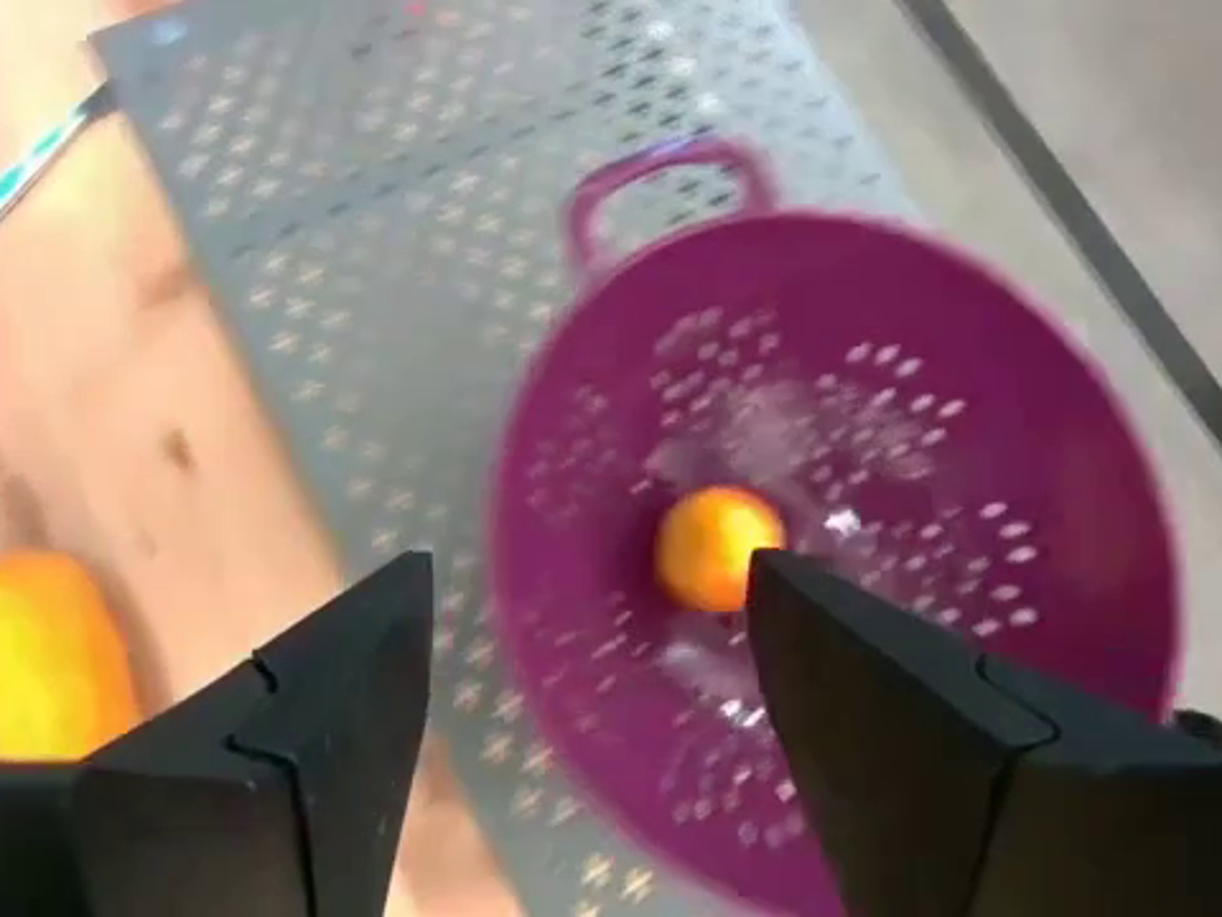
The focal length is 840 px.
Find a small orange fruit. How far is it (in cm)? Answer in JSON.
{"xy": [719, 526], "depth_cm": 20.6}
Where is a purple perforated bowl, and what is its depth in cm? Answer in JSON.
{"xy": [798, 357], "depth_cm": 22.3}
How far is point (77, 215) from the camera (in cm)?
38.1
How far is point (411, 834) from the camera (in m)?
0.336
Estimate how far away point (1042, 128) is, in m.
1.513
